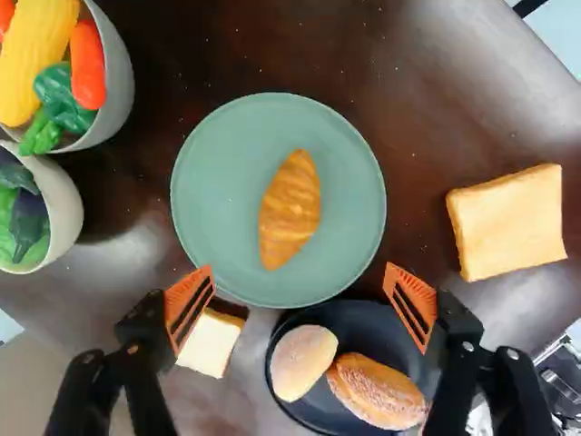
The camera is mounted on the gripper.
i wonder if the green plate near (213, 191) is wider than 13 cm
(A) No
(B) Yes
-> B
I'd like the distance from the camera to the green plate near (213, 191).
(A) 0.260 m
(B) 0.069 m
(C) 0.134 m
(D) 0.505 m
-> A
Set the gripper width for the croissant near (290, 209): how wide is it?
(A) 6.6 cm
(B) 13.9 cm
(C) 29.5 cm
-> A
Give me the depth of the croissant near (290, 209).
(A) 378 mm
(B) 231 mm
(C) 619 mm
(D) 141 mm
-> B
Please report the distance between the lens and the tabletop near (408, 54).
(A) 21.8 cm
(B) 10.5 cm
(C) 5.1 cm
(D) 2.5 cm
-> A
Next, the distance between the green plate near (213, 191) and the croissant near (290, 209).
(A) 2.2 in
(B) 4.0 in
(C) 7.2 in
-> B
